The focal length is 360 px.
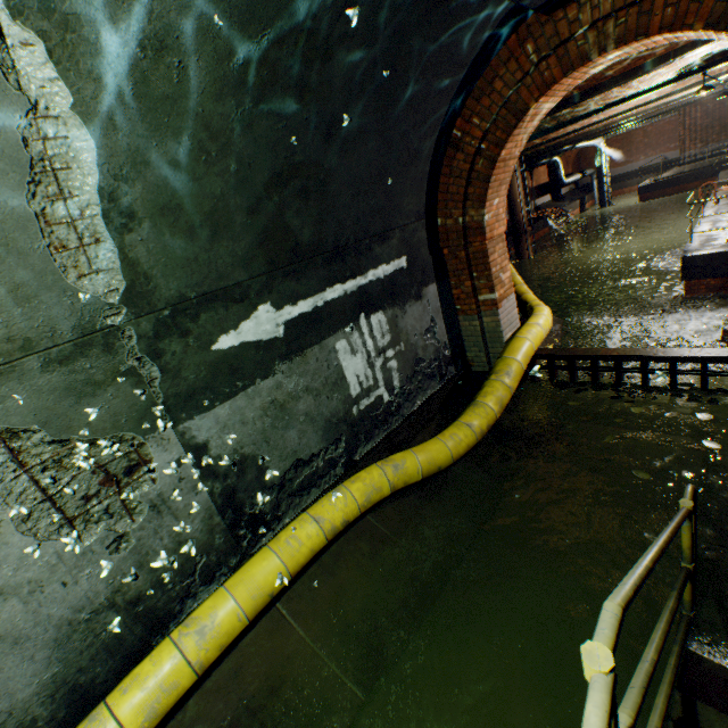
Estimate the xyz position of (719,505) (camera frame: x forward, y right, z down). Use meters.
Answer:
(3.30, 3.22, 1.28)

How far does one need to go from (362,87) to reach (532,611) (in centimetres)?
477

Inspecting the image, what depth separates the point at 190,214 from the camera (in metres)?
2.82

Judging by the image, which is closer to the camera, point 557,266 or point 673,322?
point 673,322

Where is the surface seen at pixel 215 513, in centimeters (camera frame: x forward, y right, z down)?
(342, -139, 140)

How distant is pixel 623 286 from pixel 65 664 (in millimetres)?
30613

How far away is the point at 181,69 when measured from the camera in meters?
2.16

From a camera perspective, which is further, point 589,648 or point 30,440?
point 30,440

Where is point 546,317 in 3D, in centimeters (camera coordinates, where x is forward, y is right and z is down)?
(630, 316, -80)

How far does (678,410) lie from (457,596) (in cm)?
386

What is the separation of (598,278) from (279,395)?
102ft

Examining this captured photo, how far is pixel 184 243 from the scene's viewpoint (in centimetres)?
289

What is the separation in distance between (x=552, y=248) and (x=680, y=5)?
29610mm

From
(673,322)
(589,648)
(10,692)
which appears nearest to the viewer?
(589,648)

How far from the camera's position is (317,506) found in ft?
12.7

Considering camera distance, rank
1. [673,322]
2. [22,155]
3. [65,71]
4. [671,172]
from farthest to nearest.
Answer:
[671,172], [673,322], [22,155], [65,71]

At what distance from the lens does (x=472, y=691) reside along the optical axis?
8.90ft

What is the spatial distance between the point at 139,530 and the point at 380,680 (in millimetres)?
2280

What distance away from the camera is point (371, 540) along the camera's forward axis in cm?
399

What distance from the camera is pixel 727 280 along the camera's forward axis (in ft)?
31.1

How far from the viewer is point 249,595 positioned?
318 centimetres

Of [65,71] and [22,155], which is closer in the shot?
[65,71]

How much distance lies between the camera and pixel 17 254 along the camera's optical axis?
7.09 feet
